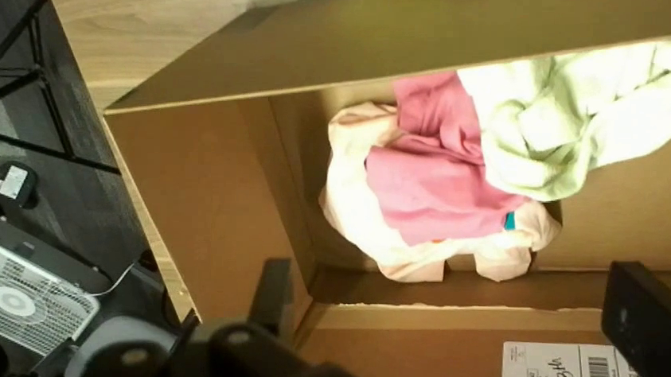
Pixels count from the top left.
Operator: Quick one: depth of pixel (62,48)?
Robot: It's about 166.3 cm away.
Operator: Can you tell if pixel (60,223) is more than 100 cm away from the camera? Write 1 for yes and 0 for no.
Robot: 1
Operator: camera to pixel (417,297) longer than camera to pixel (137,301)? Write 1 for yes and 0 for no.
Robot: 0
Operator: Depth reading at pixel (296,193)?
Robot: Approximately 73.2 cm.
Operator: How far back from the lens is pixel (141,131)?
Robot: It's about 46.4 cm away.
